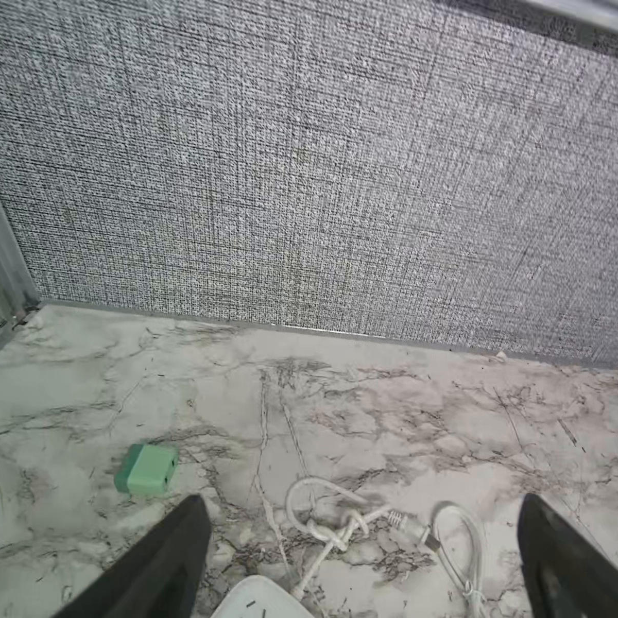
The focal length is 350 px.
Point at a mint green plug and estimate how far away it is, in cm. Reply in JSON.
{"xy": [144, 475], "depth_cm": 33.9}
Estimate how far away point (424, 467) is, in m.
0.43
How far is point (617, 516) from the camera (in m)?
0.44
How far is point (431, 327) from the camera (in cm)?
63.0
